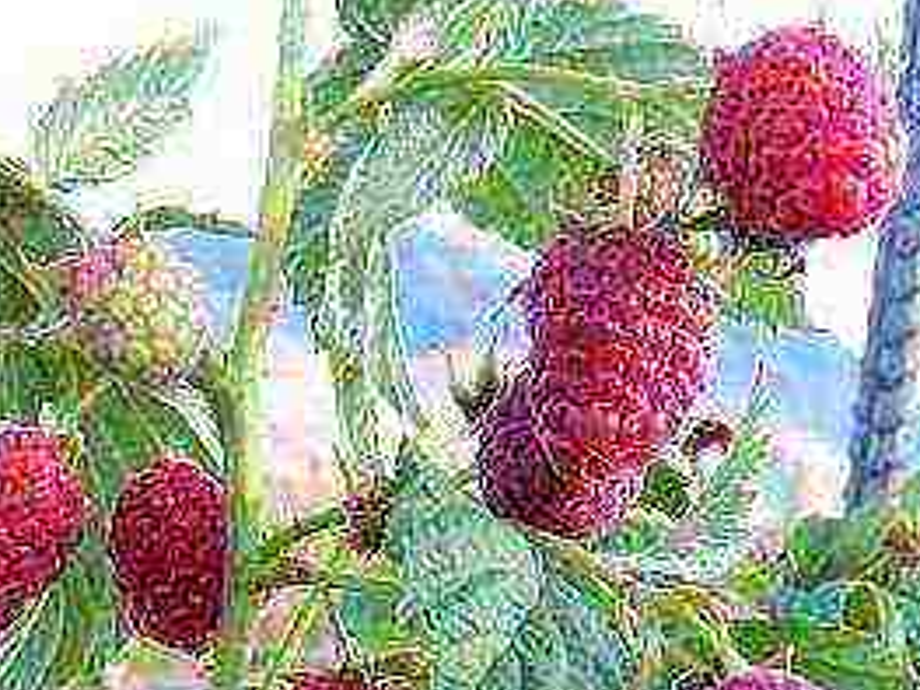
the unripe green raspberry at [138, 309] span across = 1.6 centimetres
